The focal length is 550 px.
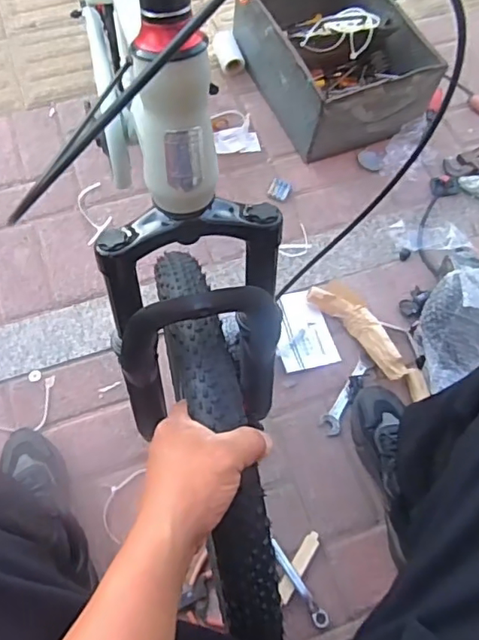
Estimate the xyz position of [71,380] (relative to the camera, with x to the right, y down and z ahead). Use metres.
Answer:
(-0.285, 0.101, 0.912)

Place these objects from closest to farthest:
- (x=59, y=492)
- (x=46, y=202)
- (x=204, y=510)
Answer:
(x=204, y=510) → (x=59, y=492) → (x=46, y=202)

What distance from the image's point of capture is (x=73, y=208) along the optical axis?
3.433ft

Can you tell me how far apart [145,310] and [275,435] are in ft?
1.66

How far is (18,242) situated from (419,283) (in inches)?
29.20

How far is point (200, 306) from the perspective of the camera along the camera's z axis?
44.5 cm

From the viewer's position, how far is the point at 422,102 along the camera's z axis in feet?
3.58

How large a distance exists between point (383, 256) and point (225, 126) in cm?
43.0

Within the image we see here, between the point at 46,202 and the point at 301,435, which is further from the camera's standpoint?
the point at 46,202

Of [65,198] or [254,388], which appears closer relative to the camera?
[254,388]

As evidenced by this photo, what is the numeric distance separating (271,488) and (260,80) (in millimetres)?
836

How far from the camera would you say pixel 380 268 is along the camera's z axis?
3.420 ft

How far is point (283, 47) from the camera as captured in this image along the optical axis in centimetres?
105.5

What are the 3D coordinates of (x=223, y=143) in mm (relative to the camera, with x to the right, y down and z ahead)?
(-33, -367, 1113)

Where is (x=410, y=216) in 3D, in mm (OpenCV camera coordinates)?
(334, -206, 1099)

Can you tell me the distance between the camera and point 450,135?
1197 millimetres

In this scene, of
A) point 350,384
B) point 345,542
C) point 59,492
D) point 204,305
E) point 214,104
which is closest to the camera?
point 204,305

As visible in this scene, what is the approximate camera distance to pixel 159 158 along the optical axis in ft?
1.25

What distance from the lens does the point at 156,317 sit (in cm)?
45.4

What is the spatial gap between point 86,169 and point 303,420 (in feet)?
2.11

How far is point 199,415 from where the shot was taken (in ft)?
1.51

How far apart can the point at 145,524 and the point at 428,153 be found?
104.4 cm
